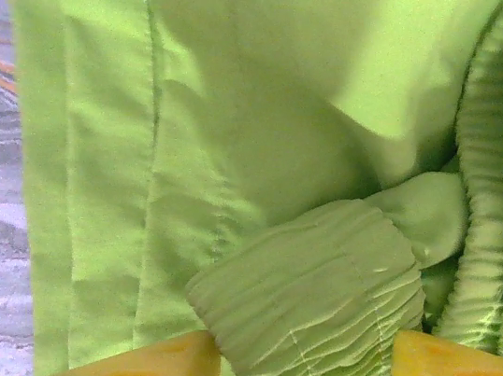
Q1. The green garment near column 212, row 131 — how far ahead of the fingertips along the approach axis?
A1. 2.4 cm.

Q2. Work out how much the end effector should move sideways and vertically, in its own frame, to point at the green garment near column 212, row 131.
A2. 2.4 cm to the left, 5.0 cm up.

